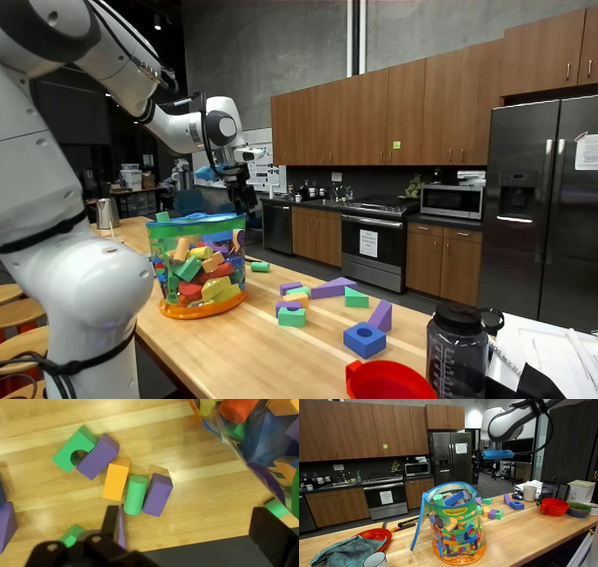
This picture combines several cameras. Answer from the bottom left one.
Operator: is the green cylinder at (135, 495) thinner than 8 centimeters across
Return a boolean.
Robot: true
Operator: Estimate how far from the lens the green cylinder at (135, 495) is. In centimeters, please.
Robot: That's 45.5 centimeters.
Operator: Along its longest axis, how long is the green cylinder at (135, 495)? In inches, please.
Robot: Roughly 3.2 inches.
